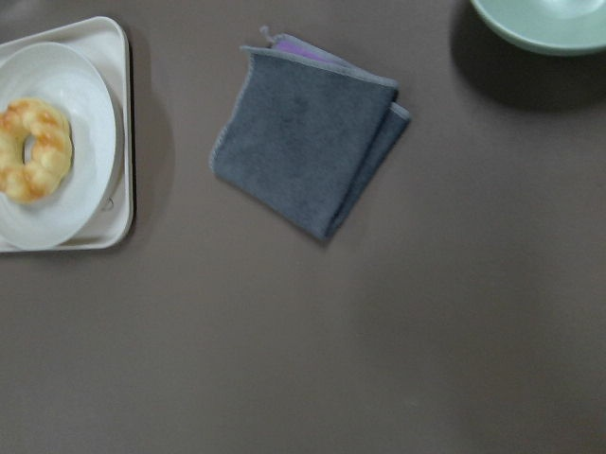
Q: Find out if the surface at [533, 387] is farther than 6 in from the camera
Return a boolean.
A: True
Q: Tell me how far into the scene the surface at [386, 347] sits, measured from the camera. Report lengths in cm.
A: It's about 32.7 cm away.
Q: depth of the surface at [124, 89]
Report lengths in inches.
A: Somewhere near 16.3 in.
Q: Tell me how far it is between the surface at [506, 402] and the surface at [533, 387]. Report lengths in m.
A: I get 0.021 m.
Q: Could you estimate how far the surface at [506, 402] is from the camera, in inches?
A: Approximately 11.7 in.
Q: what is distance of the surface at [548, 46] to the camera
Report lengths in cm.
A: 26.3 cm.
